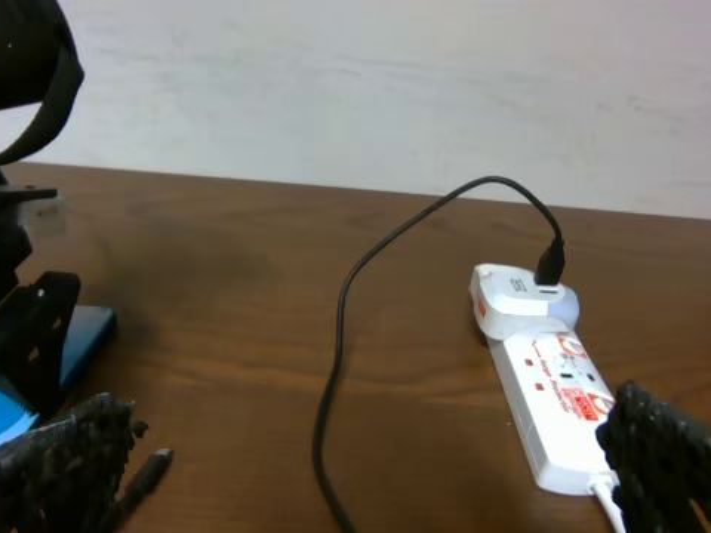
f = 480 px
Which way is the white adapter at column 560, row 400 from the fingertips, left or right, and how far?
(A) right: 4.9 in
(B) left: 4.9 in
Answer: A
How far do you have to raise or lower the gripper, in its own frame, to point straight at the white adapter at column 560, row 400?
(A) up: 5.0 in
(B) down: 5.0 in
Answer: B
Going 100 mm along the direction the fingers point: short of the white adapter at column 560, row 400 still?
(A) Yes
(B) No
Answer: A
